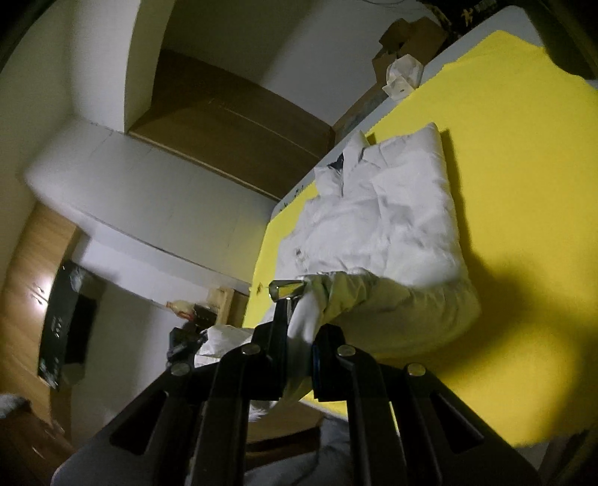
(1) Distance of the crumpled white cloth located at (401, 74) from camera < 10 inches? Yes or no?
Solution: No
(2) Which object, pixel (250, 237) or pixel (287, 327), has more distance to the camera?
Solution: Pixel (250, 237)
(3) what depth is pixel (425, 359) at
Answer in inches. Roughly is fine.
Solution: 9 inches
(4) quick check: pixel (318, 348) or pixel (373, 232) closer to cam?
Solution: Pixel (318, 348)
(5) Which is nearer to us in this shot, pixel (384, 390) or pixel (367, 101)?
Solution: Pixel (384, 390)
